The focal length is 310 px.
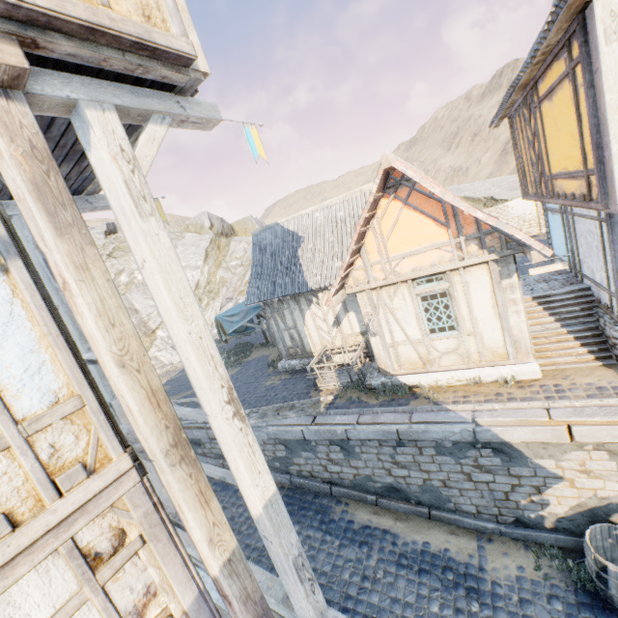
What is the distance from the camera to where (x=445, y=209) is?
7.43 m

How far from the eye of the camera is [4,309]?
2.01m

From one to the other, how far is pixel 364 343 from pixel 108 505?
32.1 feet

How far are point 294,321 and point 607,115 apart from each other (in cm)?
1072

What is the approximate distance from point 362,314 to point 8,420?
834cm

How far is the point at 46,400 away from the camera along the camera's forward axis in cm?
212

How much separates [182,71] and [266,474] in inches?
155

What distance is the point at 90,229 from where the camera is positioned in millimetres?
43969

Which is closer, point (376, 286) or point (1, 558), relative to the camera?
point (1, 558)

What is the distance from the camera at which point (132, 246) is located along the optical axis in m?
2.69

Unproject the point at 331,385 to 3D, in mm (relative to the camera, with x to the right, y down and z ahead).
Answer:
(808, 2735, 11008)

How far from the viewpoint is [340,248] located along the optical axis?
12148 mm

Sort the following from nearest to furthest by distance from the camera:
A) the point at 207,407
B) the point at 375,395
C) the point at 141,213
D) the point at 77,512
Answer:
1. the point at 77,512
2. the point at 141,213
3. the point at 207,407
4. the point at 375,395

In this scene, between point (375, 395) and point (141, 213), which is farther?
point (375, 395)

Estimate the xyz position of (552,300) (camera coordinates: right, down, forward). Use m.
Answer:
(7.09, -0.24, 8.98)

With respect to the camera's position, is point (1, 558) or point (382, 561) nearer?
point (1, 558)

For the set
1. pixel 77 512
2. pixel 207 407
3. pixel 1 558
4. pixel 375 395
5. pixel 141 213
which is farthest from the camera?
pixel 375 395

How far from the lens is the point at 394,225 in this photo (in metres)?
8.02

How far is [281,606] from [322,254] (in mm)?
10611

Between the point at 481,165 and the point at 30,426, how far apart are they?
88864mm

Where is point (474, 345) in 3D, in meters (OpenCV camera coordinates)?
(4.52, 0.99, 8.43)

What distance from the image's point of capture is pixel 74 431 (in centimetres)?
221

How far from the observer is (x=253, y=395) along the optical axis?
12.8m
